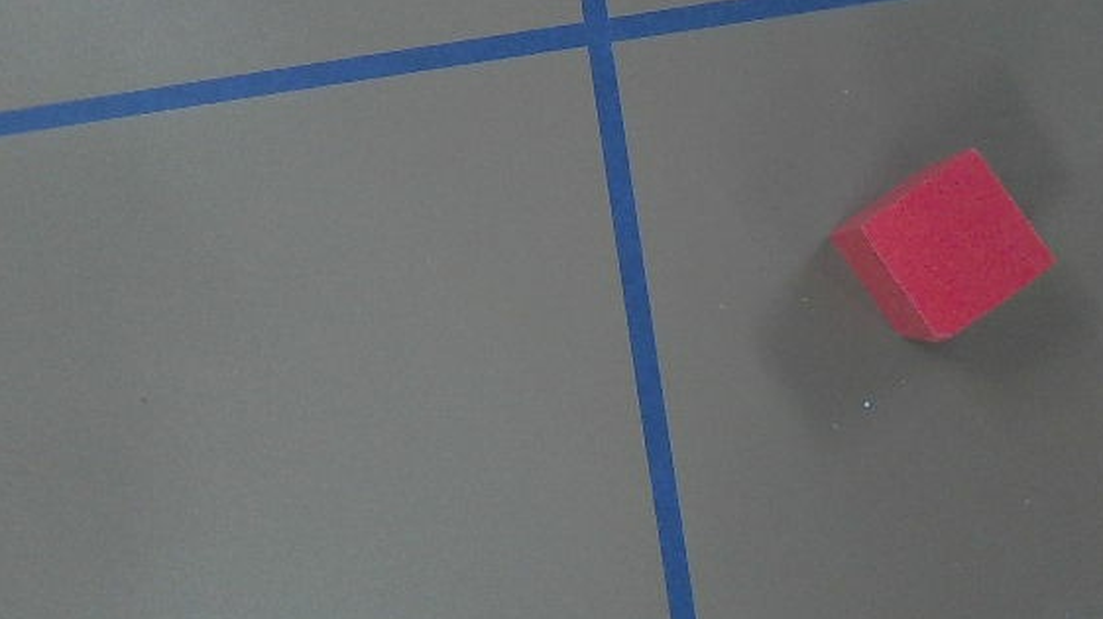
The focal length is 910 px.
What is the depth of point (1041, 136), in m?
0.364
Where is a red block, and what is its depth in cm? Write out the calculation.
Location: (944, 246)
Opposite edges: (900, 188), (987, 311)
Size in pixels = sqrt((987 - 900)^2 + (311 - 188)^2) = 151 px
Physical size: about 5.1 cm
Distance from the camera = focal length * physical size / size in pixels = 910 * 5.1 / 151 = 30.7 cm
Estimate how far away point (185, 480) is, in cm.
37.2
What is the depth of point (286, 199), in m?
0.374
